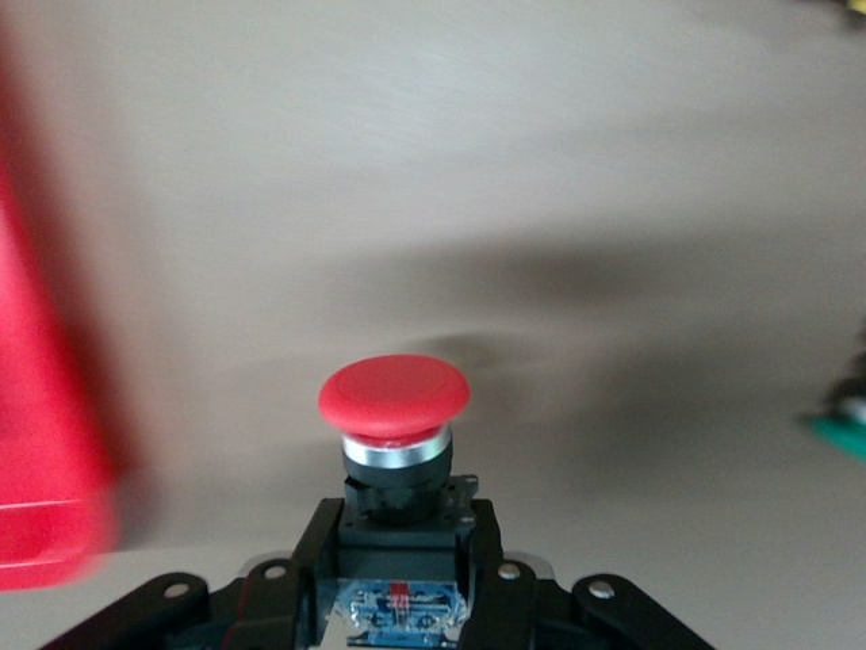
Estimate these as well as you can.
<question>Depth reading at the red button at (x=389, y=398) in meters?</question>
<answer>0.128</answer>
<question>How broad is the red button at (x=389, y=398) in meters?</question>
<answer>0.037</answer>
